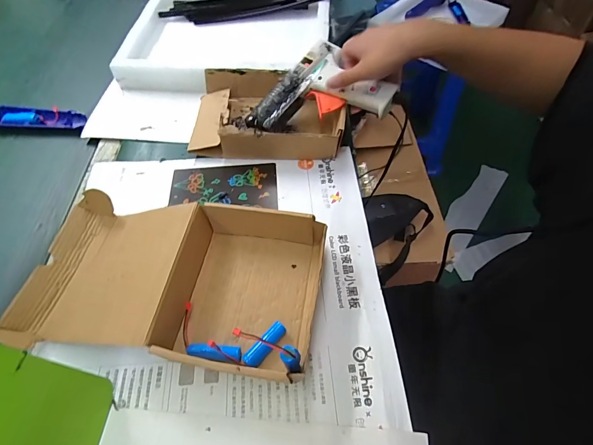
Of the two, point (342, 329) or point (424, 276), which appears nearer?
point (342, 329)

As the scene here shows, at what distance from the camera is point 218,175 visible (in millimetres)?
486

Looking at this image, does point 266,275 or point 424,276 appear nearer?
point 266,275

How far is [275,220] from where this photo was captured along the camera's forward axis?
393mm

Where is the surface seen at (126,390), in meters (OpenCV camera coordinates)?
(-0.164, 0.162, 0.333)

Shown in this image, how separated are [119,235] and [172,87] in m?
0.286

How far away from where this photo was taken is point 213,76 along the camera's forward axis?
0.536 meters

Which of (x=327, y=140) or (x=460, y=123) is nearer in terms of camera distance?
(x=327, y=140)

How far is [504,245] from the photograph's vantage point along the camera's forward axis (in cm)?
118.0

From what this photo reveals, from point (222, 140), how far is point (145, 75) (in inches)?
8.10

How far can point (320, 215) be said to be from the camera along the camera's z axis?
0.442 m

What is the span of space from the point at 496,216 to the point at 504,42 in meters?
1.050

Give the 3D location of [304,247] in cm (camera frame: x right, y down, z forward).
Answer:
(1.0, 3.0, 41.1)

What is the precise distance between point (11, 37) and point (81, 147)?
0.430 meters

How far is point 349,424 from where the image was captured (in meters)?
0.314

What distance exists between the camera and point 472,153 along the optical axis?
4.306 feet

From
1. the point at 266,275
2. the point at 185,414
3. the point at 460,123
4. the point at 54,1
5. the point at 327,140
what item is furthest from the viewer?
the point at 460,123

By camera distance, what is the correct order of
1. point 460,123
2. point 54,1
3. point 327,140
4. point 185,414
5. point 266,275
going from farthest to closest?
point 460,123
point 54,1
point 327,140
point 266,275
point 185,414

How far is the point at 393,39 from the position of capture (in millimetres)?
396

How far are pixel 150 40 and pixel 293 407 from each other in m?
0.689

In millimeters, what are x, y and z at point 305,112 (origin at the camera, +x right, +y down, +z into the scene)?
(15, -176, 553)

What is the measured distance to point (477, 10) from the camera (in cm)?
100.6

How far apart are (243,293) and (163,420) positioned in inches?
5.45
